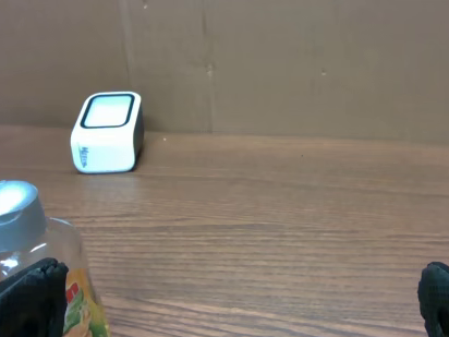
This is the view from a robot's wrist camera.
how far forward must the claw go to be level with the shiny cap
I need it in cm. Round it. 7 centimetres.
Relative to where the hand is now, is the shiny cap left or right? Left.
